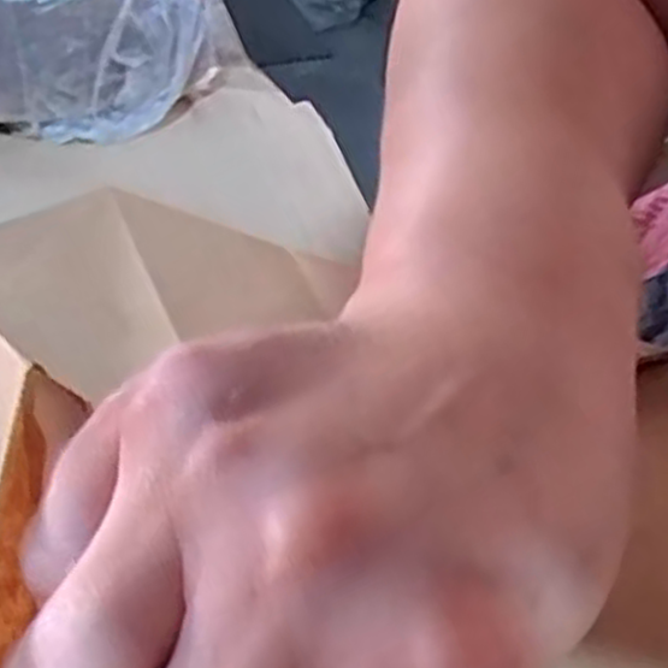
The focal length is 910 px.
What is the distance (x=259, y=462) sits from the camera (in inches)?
4.78

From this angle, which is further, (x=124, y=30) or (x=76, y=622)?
(x=124, y=30)

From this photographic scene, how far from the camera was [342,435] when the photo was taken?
0.13m

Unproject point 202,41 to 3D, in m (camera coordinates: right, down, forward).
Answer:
(-0.059, -0.129, 0.415)

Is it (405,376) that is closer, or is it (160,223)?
(405,376)

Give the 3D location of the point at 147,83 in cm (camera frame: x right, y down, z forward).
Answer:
(-8.3, -11.0, 41.1)

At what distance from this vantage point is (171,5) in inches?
15.72

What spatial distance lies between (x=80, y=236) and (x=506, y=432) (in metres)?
0.19

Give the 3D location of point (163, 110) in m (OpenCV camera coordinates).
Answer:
(-0.078, -0.101, 0.420)

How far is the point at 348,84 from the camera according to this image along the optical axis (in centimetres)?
182.0

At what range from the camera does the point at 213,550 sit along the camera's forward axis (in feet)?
0.39

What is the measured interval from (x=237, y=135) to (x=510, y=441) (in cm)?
31.6

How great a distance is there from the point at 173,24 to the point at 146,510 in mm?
324

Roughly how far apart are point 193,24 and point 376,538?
34.1 centimetres

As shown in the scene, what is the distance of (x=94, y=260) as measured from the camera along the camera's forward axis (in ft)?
0.92

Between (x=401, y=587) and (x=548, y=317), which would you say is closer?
(x=401, y=587)

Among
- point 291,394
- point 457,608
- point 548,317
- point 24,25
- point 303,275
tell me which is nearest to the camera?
point 457,608

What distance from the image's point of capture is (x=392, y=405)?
0.14 metres

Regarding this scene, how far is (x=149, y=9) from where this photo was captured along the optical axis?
1.295ft

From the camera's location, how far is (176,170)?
1.316ft

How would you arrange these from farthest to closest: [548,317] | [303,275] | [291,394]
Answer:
[303,275] > [548,317] > [291,394]

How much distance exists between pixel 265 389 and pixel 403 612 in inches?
1.57

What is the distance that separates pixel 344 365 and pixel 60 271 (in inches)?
6.28
